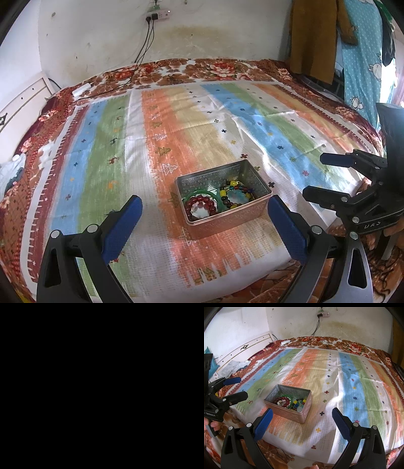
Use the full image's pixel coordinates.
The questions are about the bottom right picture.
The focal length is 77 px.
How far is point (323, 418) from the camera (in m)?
0.218
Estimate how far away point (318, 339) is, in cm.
89.1
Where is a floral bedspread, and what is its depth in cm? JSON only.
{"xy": [347, 344], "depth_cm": 72.8}
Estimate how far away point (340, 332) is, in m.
0.749
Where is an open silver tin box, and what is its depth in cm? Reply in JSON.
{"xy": [291, 416], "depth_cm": 21.5}
